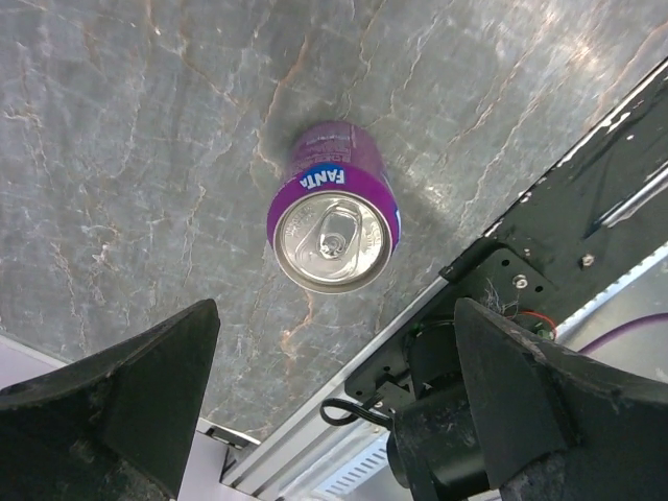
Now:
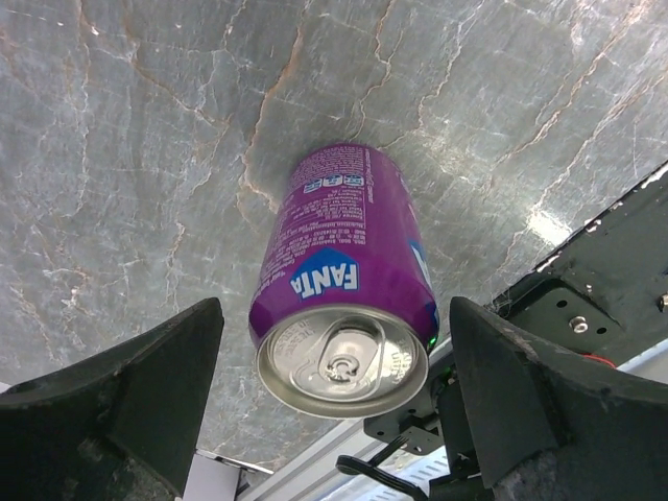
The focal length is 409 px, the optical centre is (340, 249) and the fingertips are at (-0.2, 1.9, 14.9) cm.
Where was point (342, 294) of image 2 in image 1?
[334, 186]
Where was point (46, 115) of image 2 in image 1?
[109, 92]
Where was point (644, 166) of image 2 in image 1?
[558, 149]
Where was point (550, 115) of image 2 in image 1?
[486, 107]
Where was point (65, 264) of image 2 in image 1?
[101, 221]
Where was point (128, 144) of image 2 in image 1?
[170, 118]
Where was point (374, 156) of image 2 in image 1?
[357, 129]
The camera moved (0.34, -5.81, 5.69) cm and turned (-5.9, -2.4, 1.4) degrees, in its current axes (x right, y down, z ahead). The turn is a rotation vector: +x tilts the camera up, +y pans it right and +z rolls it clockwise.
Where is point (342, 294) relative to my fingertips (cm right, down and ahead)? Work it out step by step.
Match in image 1: (334, 186)
Lens distortion: small
Corrected for the turn = (334, 186) rotated by (5.9, 2.4, -1.4) degrees = (349, 142)
Disparity in y = 142 − 294 = -152 px
Pixels from centre = 142 − 249 = -107 px
Depth = (focal length × move down − pixels from centre × move ahead) / disparity = (409 × (-5.81) − (-107) × 5.69) / (-152) = (-2376.29 − (-608.83)) / (-152) = -1767.46 / (-152) = 11.6 cm
Right of the camera = (x − centre x) × depth / focal length = (342 − 340) × 11.6 / 409 = 0.1 cm
Down from the camera = (y − centre y) × depth / focal length = (294 − 249) × 11.6 / 409 = 1.3 cm
Offset = (right, down, depth) − fingertips = (0.1, 1.3, 11.6) − (-0.2, 1.9, 14.9) = (0.3, -0.6, -3.3) cm
Is that point where the fingertips would close? no
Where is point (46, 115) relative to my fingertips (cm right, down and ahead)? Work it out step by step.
Match in image 1: (109, 92)
Lens distortion: small
Corrected for the turn = (109, 92) rotated by (5.9, 2.4, -1.4) degrees = (117, 52)
Disparity in x = 117 − 46 = 71 px
Pixels from centre = 117 − 340 = -223 px
Depth = (focal length × move right − pixels from centre × move ahead) / disparity = (409 × 0.34 − (-223) × 5.69) / 71 = (139.06 − (-1268.87)) / 71 = 1407.93 / 71 = 19.8 cm
Right of the camera ≈ -14.4 cm
Down from the camera ≈ -6.6 cm
Offset = (right, down, depth) − fingertips = (-14.4, -6.6, 19.8) − (-0.2, 1.9, 14.9) = (-14.2, -8.5, 4.9) cm
Is that point where the fingertips would close? no
